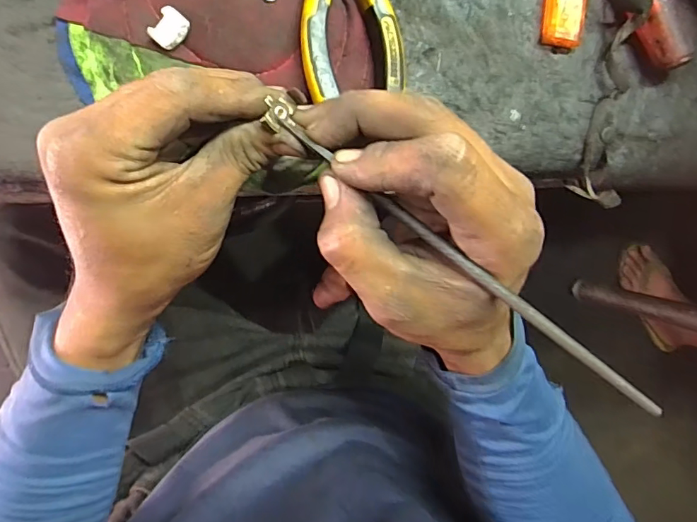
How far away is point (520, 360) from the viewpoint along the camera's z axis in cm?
25.6

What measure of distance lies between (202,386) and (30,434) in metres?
0.268

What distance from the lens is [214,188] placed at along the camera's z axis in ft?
0.689

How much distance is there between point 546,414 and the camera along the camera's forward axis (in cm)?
28.9

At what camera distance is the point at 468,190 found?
0.164 meters

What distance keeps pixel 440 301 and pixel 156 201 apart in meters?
0.123

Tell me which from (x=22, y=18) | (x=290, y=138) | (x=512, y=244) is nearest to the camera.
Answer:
(x=512, y=244)

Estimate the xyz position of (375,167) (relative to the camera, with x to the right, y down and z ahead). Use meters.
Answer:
(0.010, -0.036, 0.177)

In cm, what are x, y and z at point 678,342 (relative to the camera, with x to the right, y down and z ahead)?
(82.6, 19.3, 125.6)

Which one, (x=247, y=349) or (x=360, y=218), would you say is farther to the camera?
(x=247, y=349)

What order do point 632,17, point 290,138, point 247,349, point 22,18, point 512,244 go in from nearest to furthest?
point 512,244 → point 290,138 → point 22,18 → point 632,17 → point 247,349

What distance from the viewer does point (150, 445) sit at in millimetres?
466

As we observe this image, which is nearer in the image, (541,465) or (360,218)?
(360,218)

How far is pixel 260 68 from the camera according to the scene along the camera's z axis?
0.248 m

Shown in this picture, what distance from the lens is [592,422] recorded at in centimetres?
125.5

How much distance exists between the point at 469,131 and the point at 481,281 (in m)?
0.059

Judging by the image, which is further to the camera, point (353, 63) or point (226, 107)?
point (353, 63)

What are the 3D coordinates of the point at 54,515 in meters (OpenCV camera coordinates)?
(-0.158, 0.134, 0.285)

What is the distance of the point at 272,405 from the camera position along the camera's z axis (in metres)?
0.466

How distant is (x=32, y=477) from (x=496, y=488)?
26.4 cm

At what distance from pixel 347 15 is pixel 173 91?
121 millimetres

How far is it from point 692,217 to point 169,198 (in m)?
1.599

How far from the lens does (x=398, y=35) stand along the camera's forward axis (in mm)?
246
